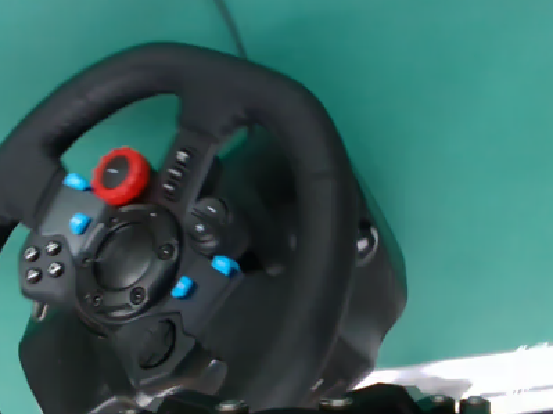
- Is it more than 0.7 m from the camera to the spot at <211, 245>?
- No
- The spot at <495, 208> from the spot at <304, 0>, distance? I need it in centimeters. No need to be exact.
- 23 cm
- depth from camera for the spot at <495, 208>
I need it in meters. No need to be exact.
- 0.52 m
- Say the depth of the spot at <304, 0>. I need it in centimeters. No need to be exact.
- 50 cm
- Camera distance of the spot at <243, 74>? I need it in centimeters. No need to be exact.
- 32 cm
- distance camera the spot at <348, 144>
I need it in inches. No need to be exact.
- 20 in
